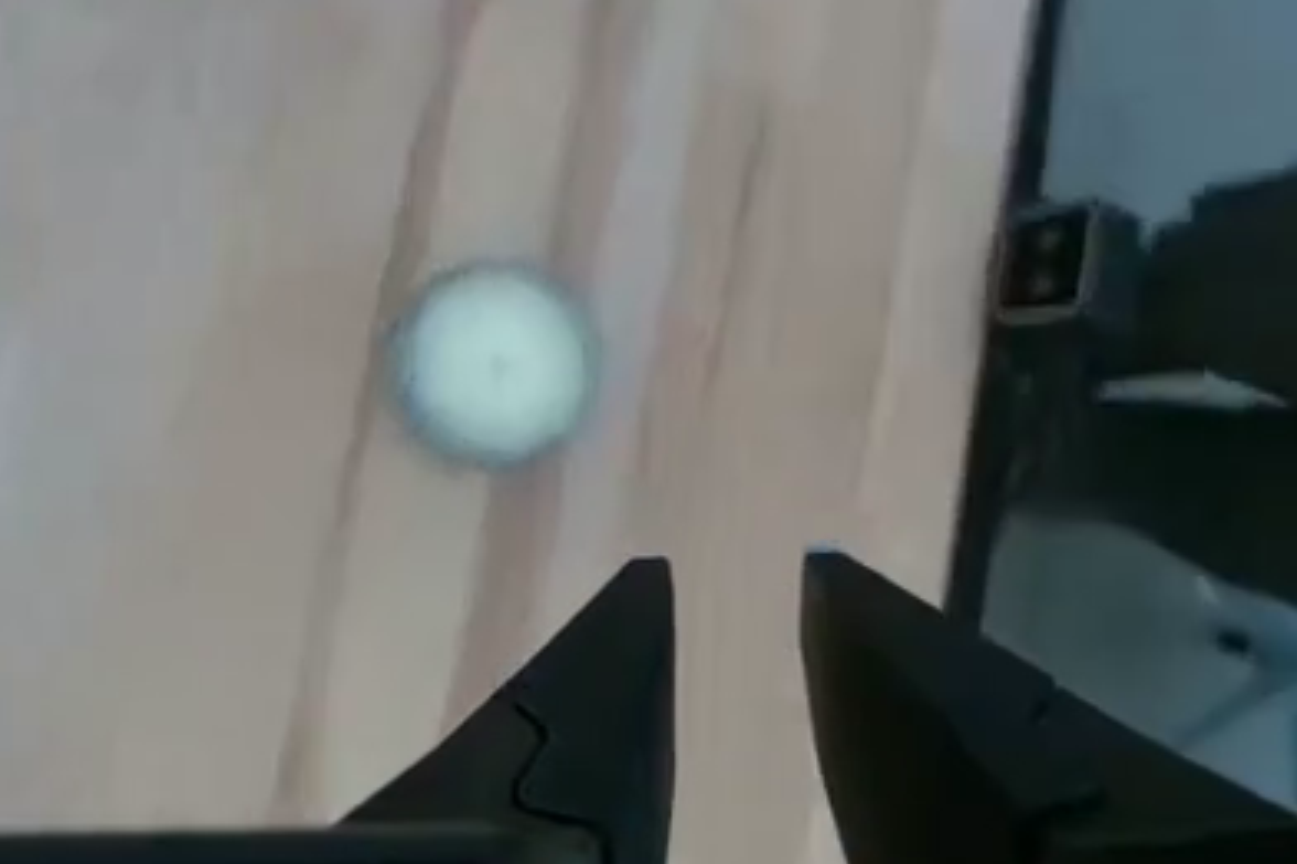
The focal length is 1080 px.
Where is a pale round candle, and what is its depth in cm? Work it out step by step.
Location: (494, 339)
Opposite edges: (395, 365), (593, 365)
Apparent size = 593 − 395 = 198 px
Actual size ≈ 6.5 cm
Depth = focal length × actual size / apparent size = 1080 × 6.5 / 198 = 35.5 cm
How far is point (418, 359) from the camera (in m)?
0.33
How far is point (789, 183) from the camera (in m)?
0.40
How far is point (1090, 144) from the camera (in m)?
0.45
